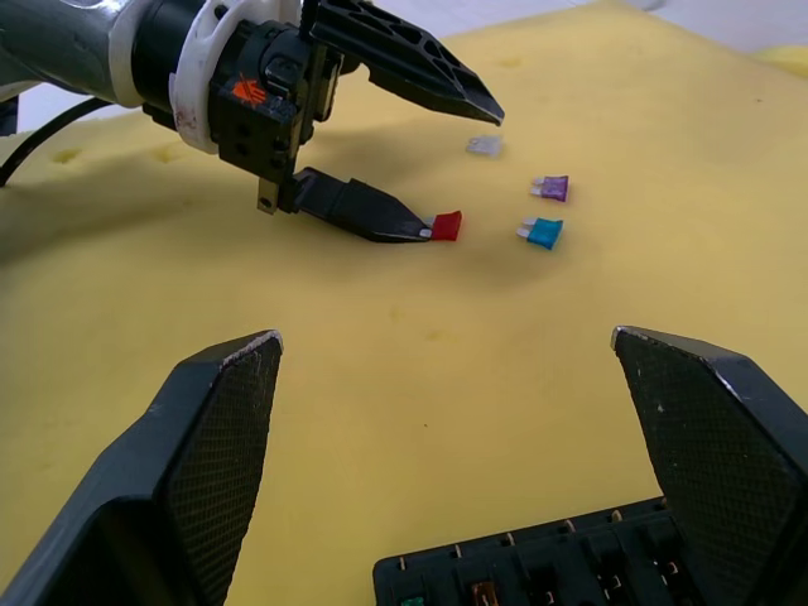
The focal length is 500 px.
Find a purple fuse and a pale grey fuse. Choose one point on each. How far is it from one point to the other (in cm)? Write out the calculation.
Purple fuse: pixel (549, 187), depth: about 26.0 cm
Pale grey fuse: pixel (485, 144), depth: about 29.5 cm
Difference in the image plane: about 4.4 cm
Depth difference = 29.5 - 26.0 = 3.5 cm
Distance = sqrt(difference in the image plane^2 + depth difference^2) = sqrt(4.4^2 + 3.5^2) = 5.6 cm
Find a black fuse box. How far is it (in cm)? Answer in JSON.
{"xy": [544, 570], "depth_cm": 12.1}
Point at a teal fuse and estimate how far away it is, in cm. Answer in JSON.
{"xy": [544, 234], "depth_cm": 23.3}
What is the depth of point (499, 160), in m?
0.283
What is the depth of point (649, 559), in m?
0.120
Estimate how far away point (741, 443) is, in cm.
6.7
